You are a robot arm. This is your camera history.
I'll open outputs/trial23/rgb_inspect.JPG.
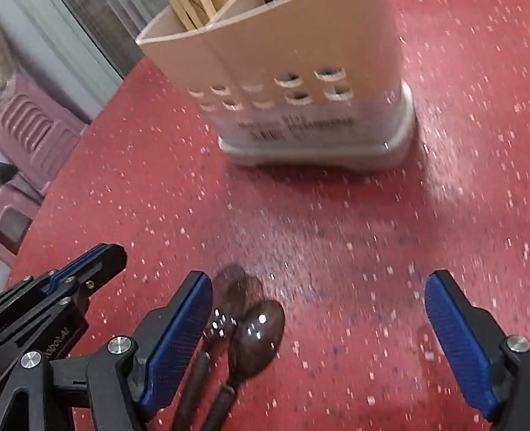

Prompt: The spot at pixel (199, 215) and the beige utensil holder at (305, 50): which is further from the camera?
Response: The more distant is the spot at pixel (199, 215).

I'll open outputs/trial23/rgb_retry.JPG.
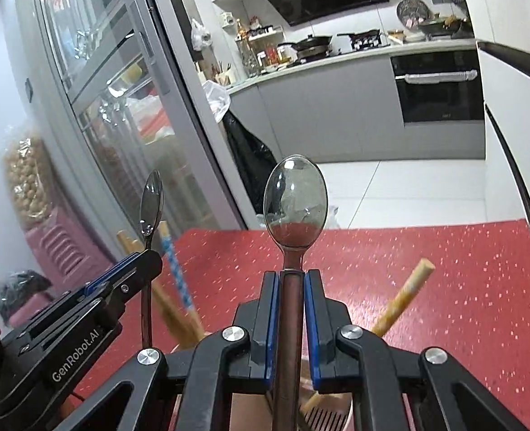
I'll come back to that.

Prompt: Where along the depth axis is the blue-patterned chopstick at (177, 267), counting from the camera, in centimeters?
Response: 23.1 cm, roughly.

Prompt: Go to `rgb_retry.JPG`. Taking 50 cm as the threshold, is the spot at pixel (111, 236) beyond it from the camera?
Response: Yes.

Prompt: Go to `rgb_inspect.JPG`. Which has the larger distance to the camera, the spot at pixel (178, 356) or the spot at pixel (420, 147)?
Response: Looks like the spot at pixel (420, 147).

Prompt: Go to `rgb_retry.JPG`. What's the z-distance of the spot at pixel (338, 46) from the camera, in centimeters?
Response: 173.1 cm.

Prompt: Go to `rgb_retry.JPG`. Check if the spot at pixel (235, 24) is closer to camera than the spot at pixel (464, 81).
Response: No.

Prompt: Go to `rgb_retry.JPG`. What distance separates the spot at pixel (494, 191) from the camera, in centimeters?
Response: About 79.7 cm from the camera.

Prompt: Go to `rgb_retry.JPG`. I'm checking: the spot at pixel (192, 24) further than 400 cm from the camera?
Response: No.

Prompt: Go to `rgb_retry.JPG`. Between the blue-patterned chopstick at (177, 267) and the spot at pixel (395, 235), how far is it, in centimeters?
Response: Looks like 35.0 cm.

